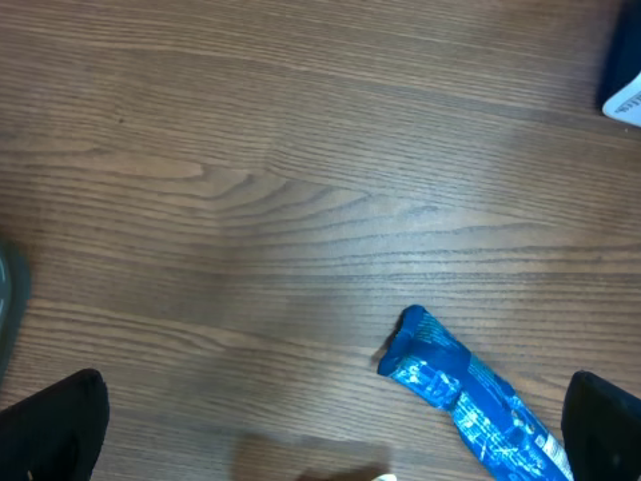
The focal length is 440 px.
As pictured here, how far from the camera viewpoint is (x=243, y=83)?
1.144 ft

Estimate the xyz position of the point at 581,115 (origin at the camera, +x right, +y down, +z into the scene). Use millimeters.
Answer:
(217, -104, 353)

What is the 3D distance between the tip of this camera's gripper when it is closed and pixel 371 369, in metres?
0.254

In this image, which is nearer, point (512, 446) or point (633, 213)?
point (512, 446)

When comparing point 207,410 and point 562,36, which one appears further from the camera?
point 562,36

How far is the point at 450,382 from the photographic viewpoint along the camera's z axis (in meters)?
0.305

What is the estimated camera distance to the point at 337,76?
35.1 cm

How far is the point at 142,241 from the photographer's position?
1.114 ft

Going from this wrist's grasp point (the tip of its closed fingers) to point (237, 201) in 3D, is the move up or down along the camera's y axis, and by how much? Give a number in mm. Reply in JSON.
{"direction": "up", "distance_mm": 65}

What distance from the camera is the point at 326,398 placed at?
13.21 inches

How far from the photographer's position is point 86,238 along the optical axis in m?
0.339

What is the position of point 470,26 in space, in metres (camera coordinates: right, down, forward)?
(0.125, -0.178, 0.355)

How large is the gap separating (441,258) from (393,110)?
0.126 m

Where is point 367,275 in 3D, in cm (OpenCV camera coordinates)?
(3.7, 2.8, 34.1)

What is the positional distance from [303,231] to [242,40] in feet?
0.533

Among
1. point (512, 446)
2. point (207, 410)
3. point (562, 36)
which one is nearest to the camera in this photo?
point (512, 446)

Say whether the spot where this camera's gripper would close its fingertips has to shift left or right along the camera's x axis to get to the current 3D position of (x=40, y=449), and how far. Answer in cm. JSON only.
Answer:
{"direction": "left", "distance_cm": 5.0}

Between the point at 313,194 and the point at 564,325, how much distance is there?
22.8 centimetres

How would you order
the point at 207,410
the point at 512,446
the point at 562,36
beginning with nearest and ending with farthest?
the point at 512,446 < the point at 207,410 < the point at 562,36

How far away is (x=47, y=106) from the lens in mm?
344

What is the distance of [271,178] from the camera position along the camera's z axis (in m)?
0.345

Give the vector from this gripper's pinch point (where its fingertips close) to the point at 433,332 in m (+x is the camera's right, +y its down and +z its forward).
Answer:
(0.083, 0.035, 0.228)

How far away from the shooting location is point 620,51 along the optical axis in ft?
1.171

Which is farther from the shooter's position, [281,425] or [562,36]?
[562,36]

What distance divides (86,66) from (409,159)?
0.268 m

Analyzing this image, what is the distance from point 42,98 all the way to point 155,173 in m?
0.108

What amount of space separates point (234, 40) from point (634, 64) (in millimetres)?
308
